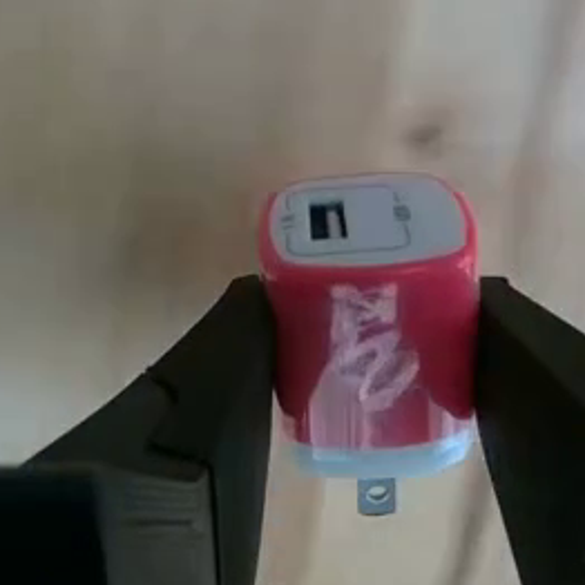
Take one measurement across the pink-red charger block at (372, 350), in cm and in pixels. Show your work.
Physical span ≈ 4.1 cm
Endpoints: (364, 175), (379, 476)
Apparent span = sqrt((379 - 364)^2 + (476 - 175)^2) = 301 px
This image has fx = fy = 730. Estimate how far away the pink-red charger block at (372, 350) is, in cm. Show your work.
Depth = focal length * physical span / apparent span = 730 * 4.1 / 301 = 9.9 cm
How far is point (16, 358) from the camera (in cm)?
11.3
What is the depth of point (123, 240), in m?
0.115
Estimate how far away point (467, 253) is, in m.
0.092
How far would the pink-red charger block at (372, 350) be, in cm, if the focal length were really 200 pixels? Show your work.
Depth = focal length * physical span / apparent span = 200 * 4.1 / 301 = 2.7 cm
